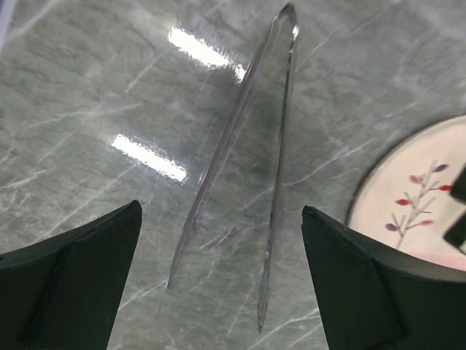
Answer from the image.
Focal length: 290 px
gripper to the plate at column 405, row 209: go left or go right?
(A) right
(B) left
A
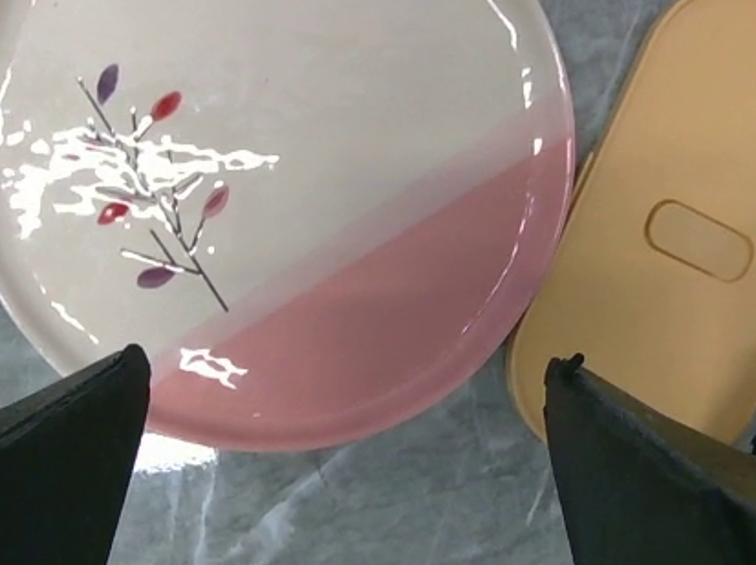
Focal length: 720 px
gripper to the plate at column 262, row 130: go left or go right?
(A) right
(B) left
B
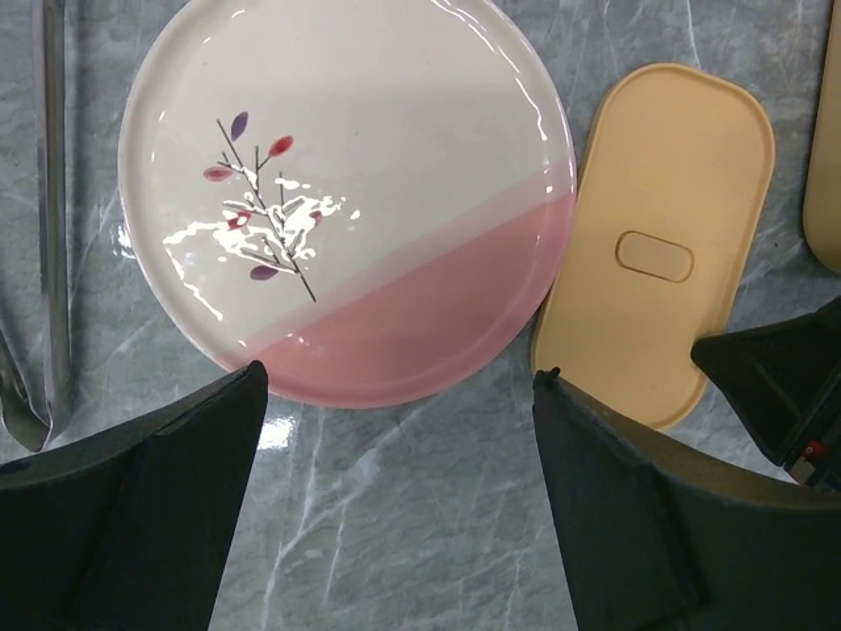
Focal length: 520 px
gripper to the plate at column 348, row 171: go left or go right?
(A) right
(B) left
B
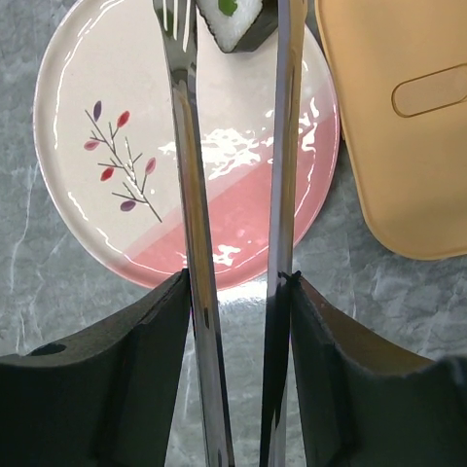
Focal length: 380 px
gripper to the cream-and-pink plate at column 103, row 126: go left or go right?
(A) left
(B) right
A
